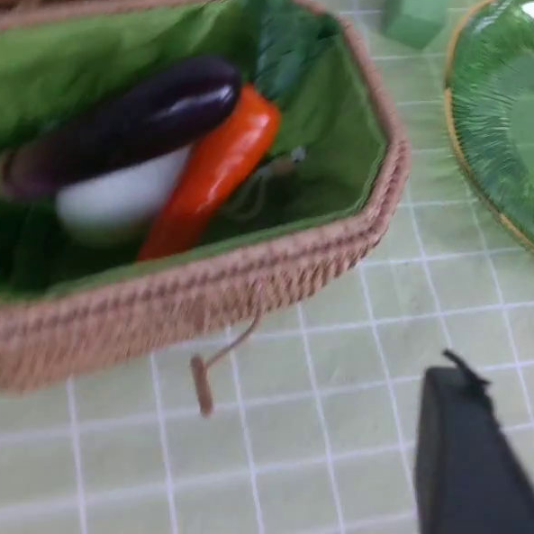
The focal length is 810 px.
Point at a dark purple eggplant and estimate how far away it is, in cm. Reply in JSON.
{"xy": [134, 127], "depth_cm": 39.6}
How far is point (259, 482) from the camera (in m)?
0.48
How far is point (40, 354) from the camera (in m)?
0.38
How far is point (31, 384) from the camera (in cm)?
43.8
